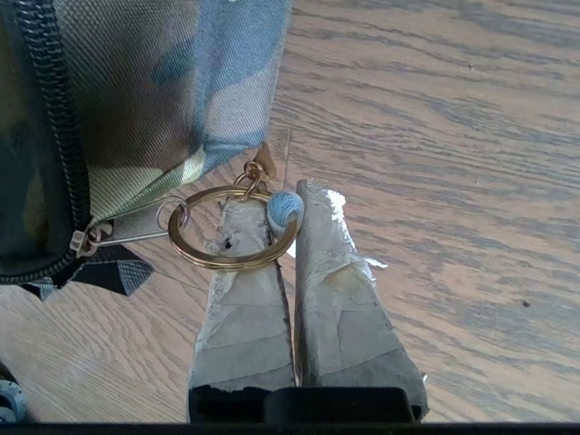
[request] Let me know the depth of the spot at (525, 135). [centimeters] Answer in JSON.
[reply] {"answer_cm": 19.5}
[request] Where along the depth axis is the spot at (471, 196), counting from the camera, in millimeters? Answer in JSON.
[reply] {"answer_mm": 212}
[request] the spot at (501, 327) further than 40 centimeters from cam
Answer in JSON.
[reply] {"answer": false}
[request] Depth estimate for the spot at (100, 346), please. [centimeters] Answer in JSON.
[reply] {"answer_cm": 37.6}
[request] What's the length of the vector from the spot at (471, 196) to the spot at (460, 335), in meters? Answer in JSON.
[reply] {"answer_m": 0.081}
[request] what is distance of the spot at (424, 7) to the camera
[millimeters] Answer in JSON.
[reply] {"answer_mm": 192}
